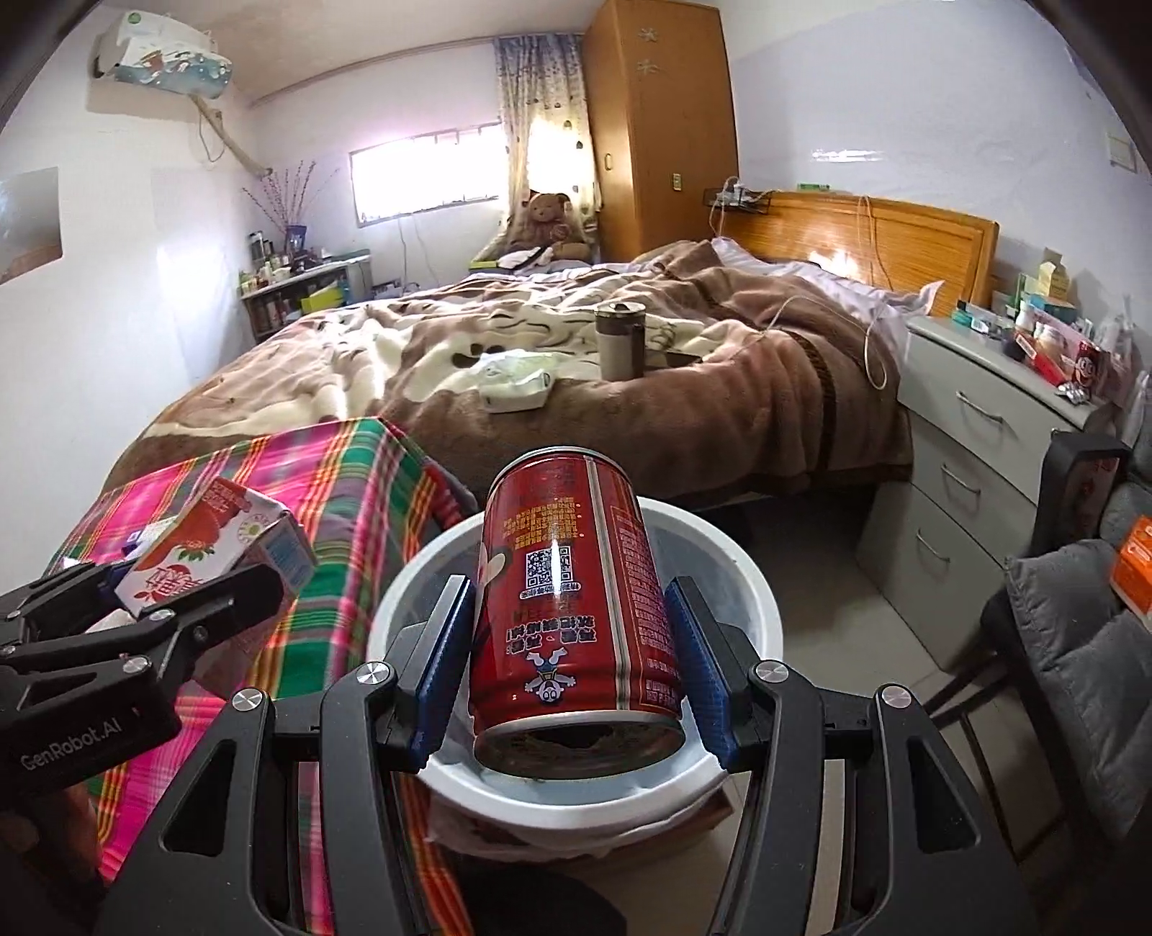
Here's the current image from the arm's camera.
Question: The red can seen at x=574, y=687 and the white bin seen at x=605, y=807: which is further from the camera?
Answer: The white bin

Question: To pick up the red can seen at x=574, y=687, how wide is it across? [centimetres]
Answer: 4.2 cm

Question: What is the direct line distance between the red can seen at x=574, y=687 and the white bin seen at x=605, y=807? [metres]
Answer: 0.123 m

